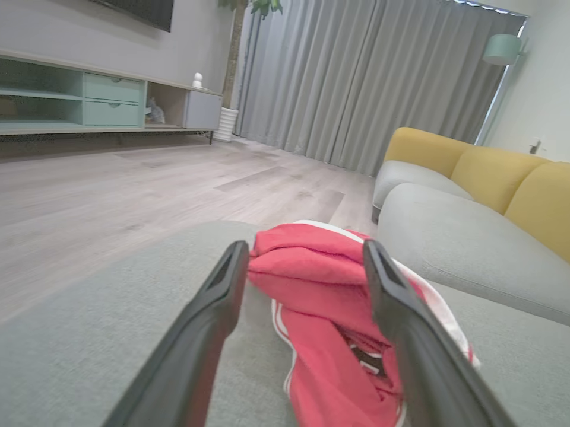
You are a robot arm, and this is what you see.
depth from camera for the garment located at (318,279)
22.5 cm
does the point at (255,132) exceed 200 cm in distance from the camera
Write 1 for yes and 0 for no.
1
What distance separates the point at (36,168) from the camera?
145.9 cm
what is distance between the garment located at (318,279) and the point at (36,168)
176.6 cm
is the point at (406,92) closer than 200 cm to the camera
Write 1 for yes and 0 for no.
0
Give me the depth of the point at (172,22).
246.4 cm
